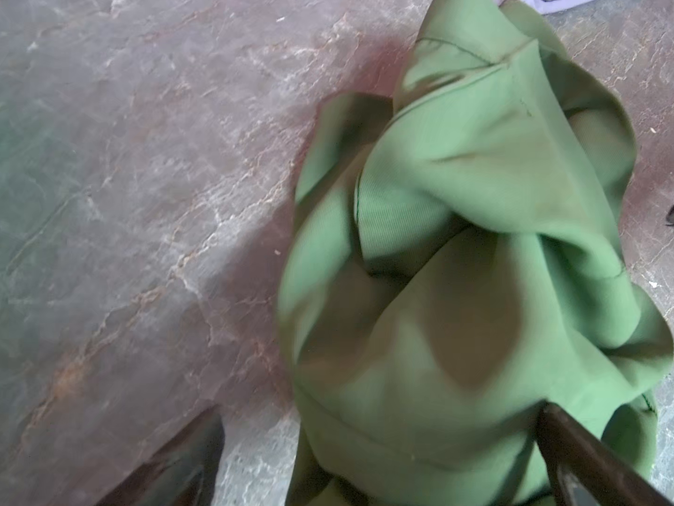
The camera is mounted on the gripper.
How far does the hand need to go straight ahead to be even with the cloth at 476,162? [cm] 5.5 cm ahead.
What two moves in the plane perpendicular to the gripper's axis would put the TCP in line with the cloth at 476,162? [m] Move 0.035 m to the right and 0.059 m up.
